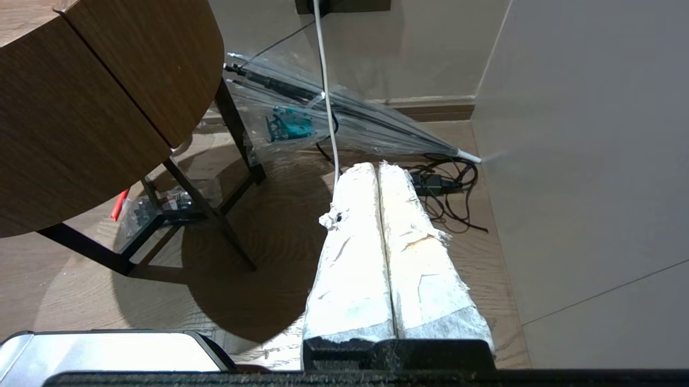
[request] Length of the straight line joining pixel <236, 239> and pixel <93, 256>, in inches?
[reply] I'd say 11.0 in.
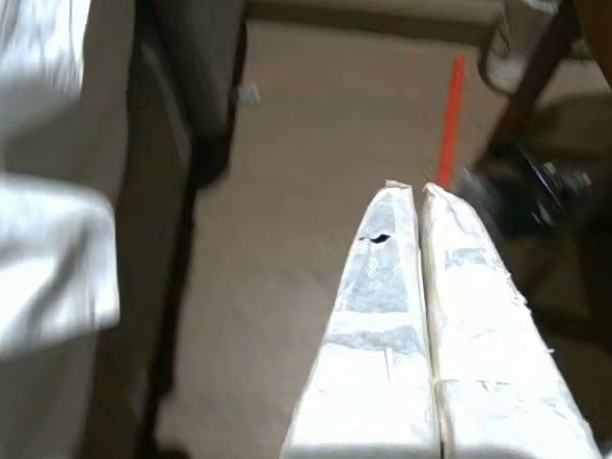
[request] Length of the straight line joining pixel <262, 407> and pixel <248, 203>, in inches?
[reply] I'd say 9.9 in.
